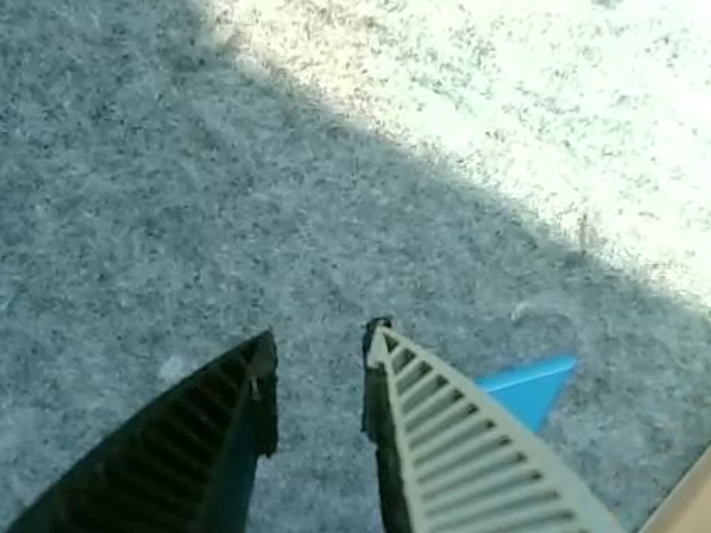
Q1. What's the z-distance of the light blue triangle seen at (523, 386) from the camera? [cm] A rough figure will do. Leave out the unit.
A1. 17

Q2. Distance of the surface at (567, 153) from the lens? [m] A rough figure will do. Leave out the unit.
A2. 0.18

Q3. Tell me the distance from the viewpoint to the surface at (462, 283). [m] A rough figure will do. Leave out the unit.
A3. 0.18

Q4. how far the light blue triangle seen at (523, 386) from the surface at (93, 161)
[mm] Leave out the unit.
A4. 109

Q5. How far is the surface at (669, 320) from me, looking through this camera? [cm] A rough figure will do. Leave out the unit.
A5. 19

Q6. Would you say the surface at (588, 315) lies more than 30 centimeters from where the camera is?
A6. No.

